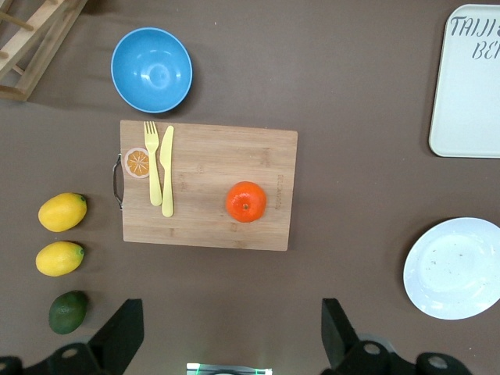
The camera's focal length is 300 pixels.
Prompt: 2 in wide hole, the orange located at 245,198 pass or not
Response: no

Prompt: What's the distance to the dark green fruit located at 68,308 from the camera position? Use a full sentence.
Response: Along the camera's viewing axis, the dark green fruit located at 68,308 is 23.0 in out.

